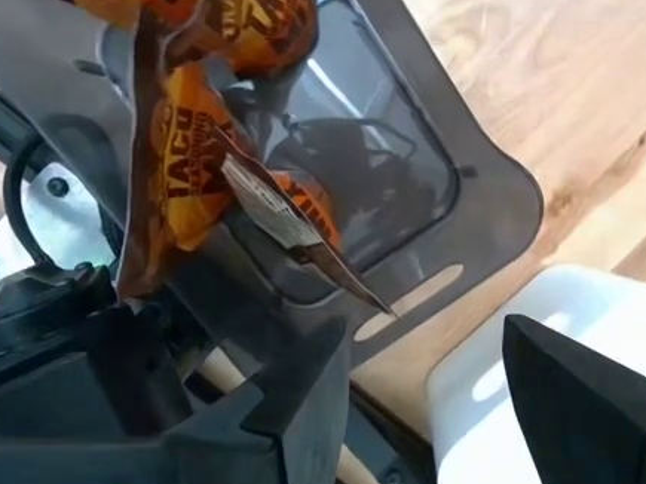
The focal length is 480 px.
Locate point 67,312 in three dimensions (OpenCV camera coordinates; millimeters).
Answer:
(-64, 18, 127)

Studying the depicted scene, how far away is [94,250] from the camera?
24.5cm

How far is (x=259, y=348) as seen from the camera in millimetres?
269

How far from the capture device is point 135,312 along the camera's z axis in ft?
0.449

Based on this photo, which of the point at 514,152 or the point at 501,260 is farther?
the point at 514,152

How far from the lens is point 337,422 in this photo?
0.093 m

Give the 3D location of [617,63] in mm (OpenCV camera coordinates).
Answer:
(158, -96, 244)

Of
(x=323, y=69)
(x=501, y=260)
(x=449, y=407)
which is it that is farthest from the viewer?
(x=323, y=69)

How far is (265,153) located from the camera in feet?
0.850

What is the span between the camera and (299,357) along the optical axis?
0.082 metres

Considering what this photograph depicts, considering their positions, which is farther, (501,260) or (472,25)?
(472,25)

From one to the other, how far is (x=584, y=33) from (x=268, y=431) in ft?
0.879

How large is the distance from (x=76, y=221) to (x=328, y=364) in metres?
0.199

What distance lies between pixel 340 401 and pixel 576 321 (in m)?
0.147

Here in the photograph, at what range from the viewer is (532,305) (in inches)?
9.40

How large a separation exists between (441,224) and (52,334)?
0.197m

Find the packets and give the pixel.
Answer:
[186,178]

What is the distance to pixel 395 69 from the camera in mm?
248
